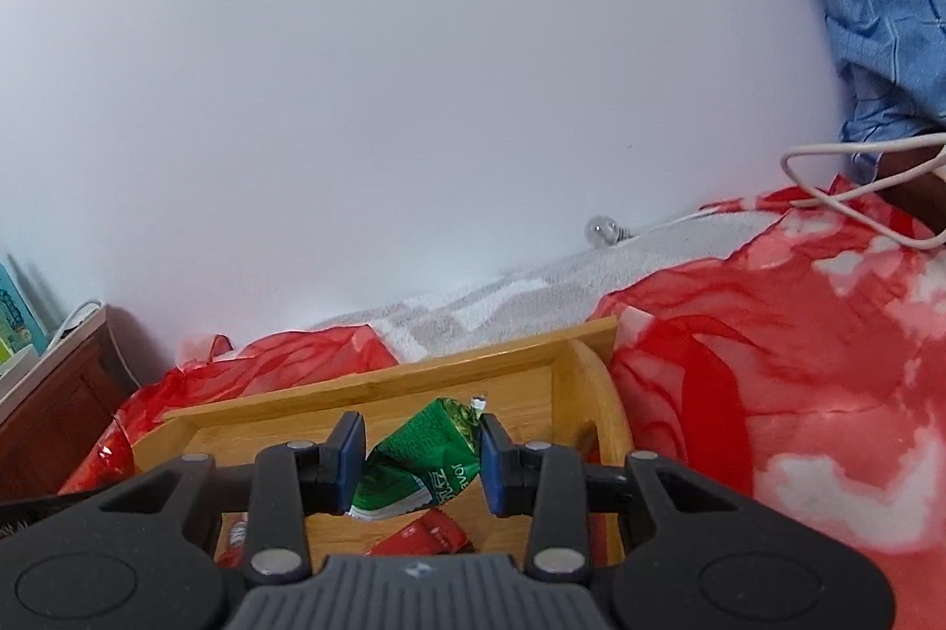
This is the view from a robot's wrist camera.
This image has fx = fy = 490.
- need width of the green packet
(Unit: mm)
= 25
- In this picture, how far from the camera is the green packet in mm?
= 130
